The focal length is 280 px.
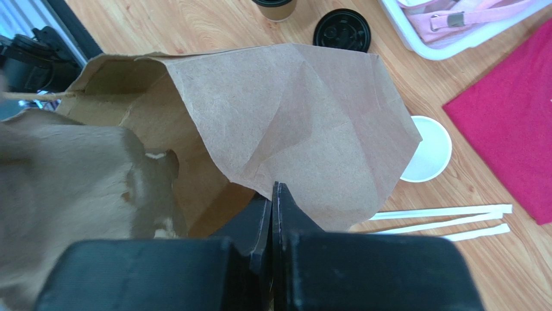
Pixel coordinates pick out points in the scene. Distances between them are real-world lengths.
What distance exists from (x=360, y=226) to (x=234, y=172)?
1.352ft

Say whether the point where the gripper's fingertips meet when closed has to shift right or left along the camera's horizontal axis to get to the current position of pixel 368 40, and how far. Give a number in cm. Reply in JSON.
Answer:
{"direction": "right", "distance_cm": 15.2}

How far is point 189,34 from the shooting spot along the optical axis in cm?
49.8

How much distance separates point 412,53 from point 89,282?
53.0cm

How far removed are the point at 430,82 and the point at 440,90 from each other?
0.83 inches

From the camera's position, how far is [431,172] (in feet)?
1.204

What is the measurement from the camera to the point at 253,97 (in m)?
0.141

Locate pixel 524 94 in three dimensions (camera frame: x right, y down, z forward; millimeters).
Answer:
(391, -93, 427)

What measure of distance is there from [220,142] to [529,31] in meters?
0.567

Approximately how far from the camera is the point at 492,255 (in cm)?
46.2

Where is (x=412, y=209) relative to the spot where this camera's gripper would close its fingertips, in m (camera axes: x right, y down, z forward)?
(0.240, 0.076, 0.323)

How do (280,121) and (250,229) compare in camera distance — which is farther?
(280,121)

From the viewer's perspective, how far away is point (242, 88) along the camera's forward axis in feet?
0.451

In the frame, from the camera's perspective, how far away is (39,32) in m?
0.514

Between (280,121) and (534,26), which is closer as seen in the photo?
(280,121)

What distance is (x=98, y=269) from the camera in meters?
0.032

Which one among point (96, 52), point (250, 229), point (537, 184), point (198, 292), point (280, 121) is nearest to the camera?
point (198, 292)

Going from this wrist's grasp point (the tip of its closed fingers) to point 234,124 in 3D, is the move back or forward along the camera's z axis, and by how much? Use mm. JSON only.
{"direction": "back", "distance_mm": 20}

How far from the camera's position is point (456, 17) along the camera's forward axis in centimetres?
37.4

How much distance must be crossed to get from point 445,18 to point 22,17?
0.736m

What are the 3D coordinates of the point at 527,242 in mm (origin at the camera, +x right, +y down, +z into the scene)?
(421, 146, 456)

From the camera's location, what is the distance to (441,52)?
0.356 metres

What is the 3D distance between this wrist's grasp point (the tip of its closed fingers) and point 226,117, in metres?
0.045

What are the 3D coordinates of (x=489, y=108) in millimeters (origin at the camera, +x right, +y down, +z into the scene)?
(345, -73, 438)

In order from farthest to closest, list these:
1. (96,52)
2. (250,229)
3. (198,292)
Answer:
1. (96,52)
2. (250,229)
3. (198,292)

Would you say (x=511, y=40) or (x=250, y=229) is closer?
(x=250, y=229)

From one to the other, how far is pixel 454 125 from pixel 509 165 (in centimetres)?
10.2
